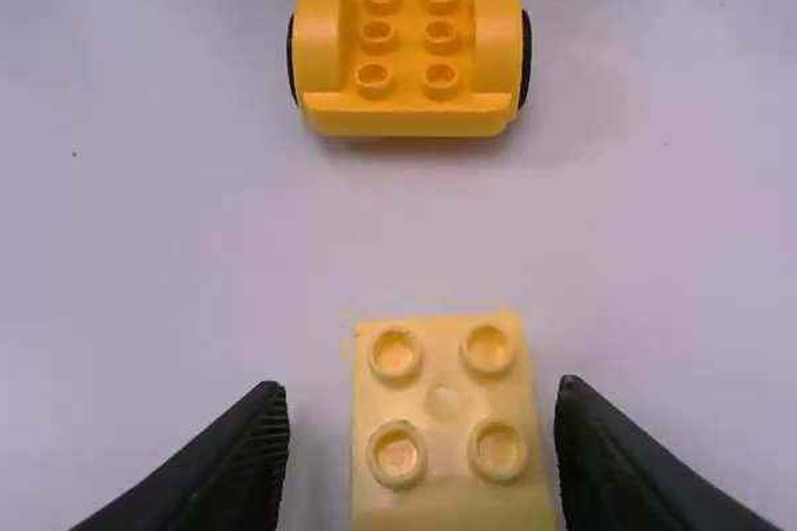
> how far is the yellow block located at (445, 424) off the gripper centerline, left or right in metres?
Right: 0.004 meters
